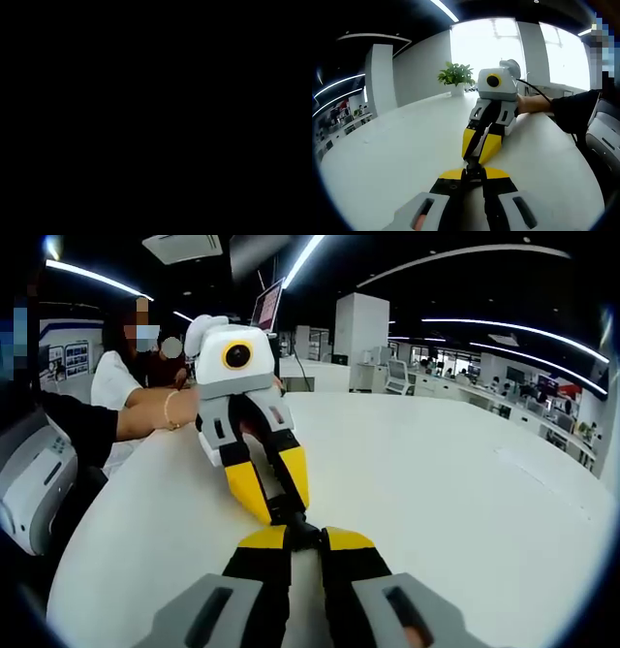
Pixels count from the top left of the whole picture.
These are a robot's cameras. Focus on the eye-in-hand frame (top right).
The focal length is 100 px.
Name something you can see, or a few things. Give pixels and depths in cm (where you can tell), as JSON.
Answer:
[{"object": "black buckle", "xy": [474, 169], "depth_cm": 11.7}, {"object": "white bench", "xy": [384, 159]}, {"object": "potted plant", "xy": [455, 77], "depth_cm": 88.4}]

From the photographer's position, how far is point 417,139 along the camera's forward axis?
0.232 metres

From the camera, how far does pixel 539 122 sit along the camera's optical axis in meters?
0.238

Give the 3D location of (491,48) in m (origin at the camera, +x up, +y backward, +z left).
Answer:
(1.666, -1.900, -0.497)

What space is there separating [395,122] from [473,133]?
0.445m

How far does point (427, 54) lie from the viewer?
222.3 centimetres

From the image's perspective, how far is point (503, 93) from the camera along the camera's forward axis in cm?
16.2

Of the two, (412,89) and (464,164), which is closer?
(464,164)

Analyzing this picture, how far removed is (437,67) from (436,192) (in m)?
2.827

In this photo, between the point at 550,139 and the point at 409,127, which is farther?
the point at 409,127

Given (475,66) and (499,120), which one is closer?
(499,120)

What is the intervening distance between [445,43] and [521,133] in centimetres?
283.1

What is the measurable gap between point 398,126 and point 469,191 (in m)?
0.390

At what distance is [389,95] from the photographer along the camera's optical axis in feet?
6.938

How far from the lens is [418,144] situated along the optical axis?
0.699ft

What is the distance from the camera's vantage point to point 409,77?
2.567 m

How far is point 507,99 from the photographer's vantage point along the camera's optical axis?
0.176 m

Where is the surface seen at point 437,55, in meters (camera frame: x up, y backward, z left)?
(1.738, -2.192, 0.885)
